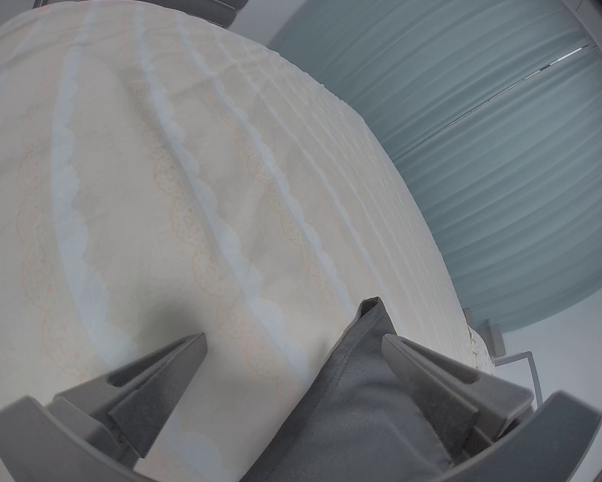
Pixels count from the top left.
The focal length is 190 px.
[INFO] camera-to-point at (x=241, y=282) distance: 101 millimetres
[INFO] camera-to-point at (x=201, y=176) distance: 108 millimetres
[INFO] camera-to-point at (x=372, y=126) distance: 1228 millimetres
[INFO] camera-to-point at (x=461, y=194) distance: 1055 millimetres
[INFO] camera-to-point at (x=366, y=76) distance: 1115 millimetres
